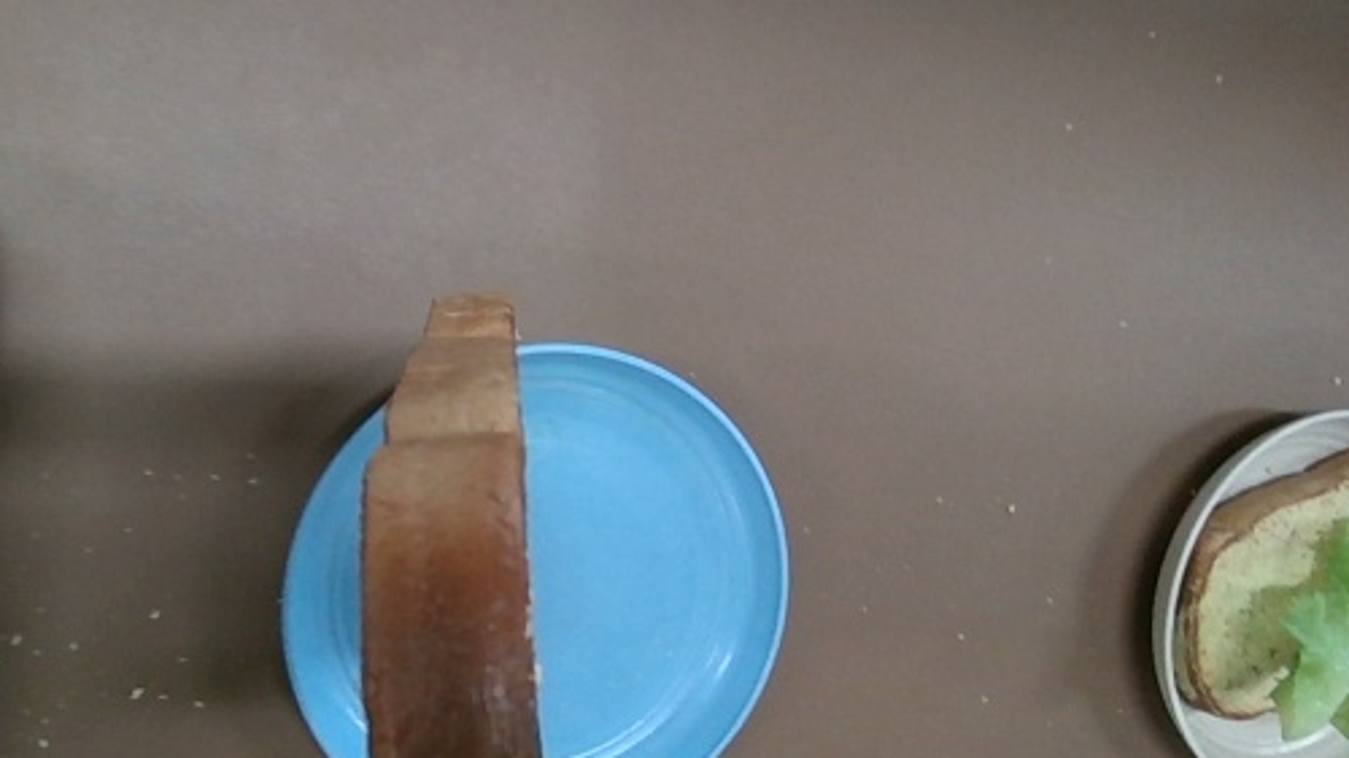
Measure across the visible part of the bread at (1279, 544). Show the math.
Real size: about 14.1 cm
Opposite edges: (1190, 702), (1330, 456)
Size in the image = sqrt((1330 - 1190)^2 + (702 - 456)^2) = 283 px
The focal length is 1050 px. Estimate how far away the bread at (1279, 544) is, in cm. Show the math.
Distance = focal length * real size / size in the image = 1050 * 14.1 / 283 = 52.3 cm
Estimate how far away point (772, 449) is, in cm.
44.4
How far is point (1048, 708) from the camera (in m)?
0.50
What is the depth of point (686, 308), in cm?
42.7
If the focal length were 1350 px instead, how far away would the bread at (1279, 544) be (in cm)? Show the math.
Distance = focal length * real size / size in the image = 1350 * 14.1 / 283 = 67.3 cm
